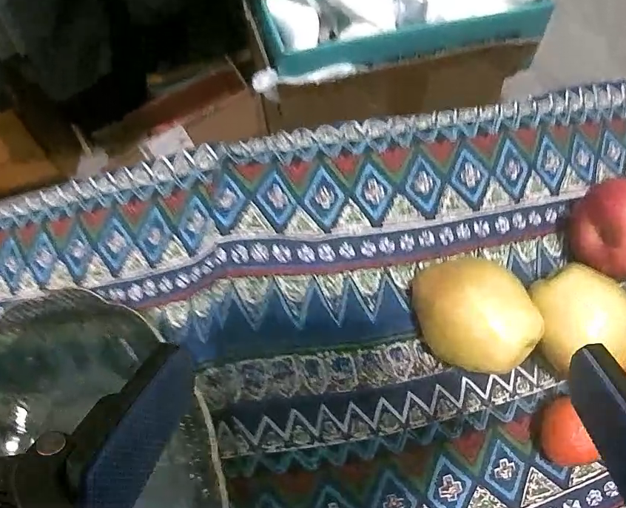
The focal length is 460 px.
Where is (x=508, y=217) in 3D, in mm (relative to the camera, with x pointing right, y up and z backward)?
(145, 26, -314)

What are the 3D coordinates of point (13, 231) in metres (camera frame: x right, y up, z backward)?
(-0.267, 0.013, -0.338)

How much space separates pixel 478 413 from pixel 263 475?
0.444 ft

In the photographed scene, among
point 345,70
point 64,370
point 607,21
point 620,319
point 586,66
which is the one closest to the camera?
point 620,319

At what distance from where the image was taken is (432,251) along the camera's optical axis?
0.308 meters

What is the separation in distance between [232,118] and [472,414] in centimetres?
57.5

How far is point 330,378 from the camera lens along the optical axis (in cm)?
26.5

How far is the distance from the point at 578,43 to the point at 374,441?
1100 millimetres

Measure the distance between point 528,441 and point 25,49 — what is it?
2.090 ft

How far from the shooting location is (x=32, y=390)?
284mm

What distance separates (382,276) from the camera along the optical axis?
301mm

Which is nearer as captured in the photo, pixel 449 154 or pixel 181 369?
pixel 181 369

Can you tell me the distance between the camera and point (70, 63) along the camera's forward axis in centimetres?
45.6

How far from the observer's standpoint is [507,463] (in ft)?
0.794

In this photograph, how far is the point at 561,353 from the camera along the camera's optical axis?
0.751 ft

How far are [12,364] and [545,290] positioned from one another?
373 mm

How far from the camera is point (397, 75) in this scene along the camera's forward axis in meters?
0.486

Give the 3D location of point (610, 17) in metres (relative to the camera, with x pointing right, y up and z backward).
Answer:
(0.827, 0.666, -0.949)

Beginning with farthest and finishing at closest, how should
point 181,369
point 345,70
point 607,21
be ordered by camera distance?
point 607,21, point 345,70, point 181,369

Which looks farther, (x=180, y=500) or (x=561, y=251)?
(x=561, y=251)

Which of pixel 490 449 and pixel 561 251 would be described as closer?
pixel 490 449

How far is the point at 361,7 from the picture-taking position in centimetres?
46.8

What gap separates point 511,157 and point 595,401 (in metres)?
0.269
